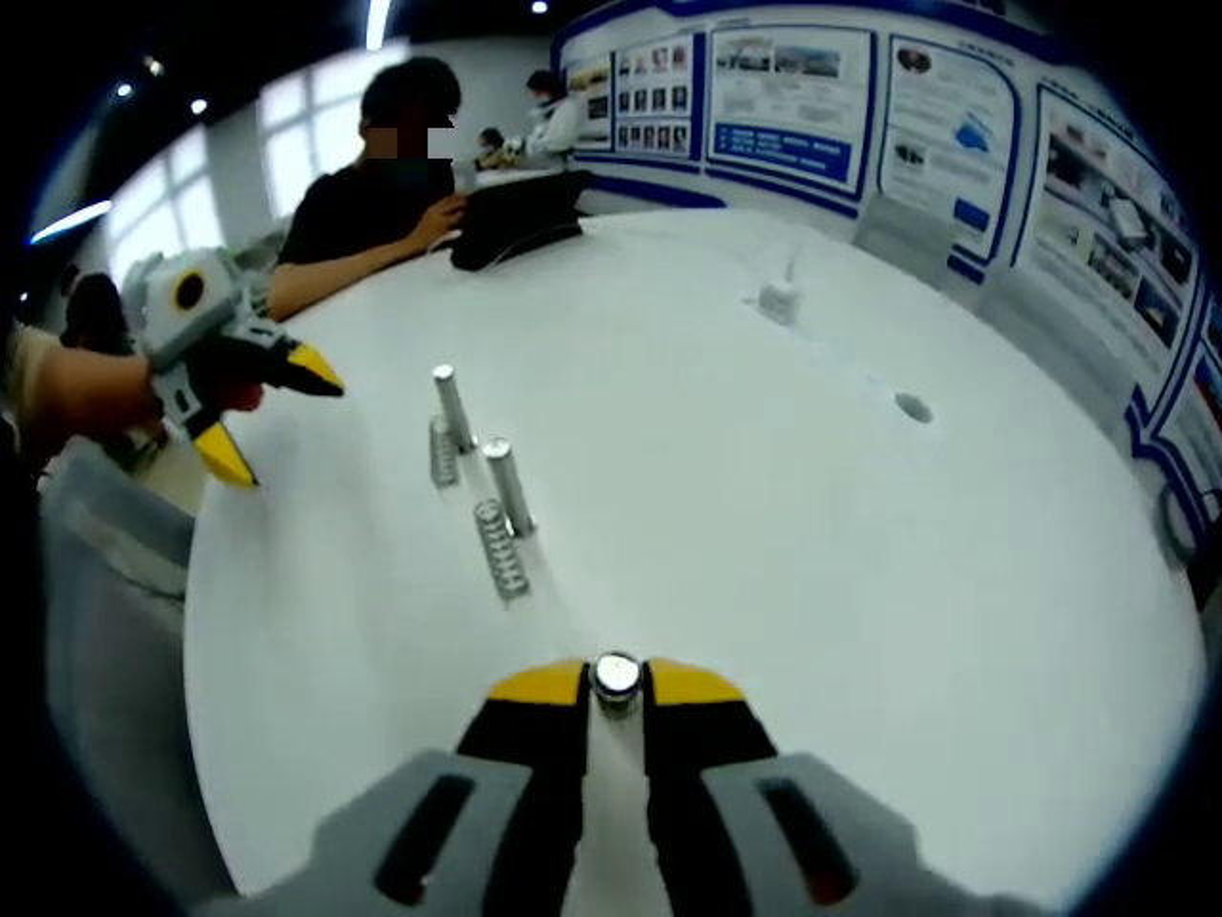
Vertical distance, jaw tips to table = 0.035 m.
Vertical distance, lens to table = 0.169 m.
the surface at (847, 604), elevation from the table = 0.000 m.
